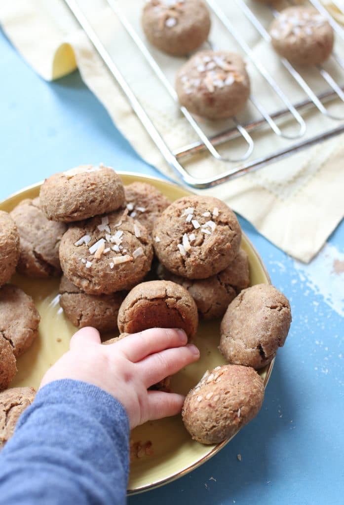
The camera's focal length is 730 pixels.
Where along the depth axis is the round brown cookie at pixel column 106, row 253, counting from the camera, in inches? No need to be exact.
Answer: 17 inches
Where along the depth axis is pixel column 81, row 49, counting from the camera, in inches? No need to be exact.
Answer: 22 inches
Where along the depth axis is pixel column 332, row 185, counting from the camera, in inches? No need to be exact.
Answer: 21 inches
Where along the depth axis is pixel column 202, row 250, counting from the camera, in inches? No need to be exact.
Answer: 17 inches
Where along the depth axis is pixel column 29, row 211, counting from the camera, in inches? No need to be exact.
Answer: 18 inches
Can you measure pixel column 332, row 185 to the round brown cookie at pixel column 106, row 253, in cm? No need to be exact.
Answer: 20 centimetres
